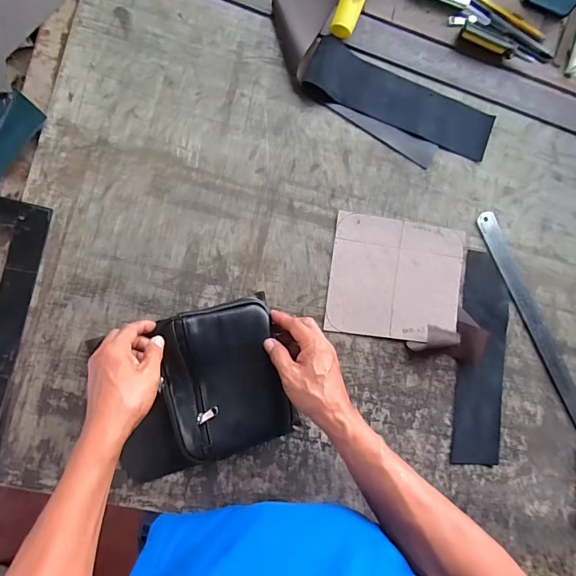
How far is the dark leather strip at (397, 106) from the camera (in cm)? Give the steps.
Endpoints: (307, 60), (486, 147)
Real size ≈ 27.4 cm
Apparent size = √((486 − 307)² + (147 − 60)²) = 199 px
Focal length ≈ 390 px
Depth = focal length × real size / apparent size = 390 × 27.4 / 199 = 53.7 cm
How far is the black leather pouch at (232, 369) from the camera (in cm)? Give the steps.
Endpoints: (201, 309), (235, 454)
Real size ≈ 18.7 cm
Apparent size = √((235 − 201)² + (454 − 309)²) = 149 px
Depth = focal length × real size / apparent size = 390 × 18.7 / 149 = 48.9 cm
